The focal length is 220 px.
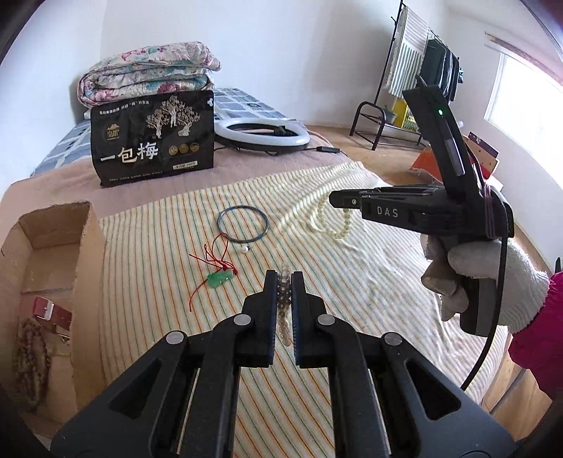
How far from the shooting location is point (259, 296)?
97mm

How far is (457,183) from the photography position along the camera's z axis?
4.13 inches

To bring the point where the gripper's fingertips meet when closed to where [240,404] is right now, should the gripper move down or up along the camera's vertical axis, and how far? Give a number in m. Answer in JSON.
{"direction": "down", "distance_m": 0.116}

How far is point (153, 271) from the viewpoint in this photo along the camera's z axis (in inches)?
8.23

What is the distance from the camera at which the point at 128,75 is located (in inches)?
25.43

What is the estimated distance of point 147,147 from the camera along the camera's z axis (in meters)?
0.309

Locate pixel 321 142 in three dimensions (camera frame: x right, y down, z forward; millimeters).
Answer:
(118, -241, 614)

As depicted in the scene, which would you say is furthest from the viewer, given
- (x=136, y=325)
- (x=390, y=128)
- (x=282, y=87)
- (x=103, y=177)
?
(x=390, y=128)

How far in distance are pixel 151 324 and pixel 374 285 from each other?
25.9cm

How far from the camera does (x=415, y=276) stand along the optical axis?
267 mm

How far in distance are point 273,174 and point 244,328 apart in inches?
13.73

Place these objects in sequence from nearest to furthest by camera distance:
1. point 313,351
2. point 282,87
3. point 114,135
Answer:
point 313,351 → point 114,135 → point 282,87

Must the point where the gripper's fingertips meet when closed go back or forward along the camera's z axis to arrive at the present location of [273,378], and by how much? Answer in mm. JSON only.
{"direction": "forward", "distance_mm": 24}

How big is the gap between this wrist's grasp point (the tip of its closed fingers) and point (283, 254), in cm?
13.3

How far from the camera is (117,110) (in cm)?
25.3

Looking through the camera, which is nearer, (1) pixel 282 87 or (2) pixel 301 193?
(2) pixel 301 193

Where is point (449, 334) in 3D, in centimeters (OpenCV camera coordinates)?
(22.8, 15.2, 20.0)

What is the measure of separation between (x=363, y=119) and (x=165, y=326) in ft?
7.846

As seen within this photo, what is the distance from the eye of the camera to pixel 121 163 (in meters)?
0.292

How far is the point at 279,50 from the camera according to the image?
129.5 cm

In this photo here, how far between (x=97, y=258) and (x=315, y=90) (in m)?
1.982

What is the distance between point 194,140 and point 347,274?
1.077 ft

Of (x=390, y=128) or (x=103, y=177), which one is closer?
(x=103, y=177)

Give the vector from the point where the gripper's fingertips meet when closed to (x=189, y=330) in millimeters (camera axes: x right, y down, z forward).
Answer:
(-87, 66, 41)

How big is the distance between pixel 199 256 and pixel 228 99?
3.418ft

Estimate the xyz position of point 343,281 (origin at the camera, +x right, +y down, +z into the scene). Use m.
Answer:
(0.075, 0.071, 0.249)

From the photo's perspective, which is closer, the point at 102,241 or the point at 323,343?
the point at 323,343
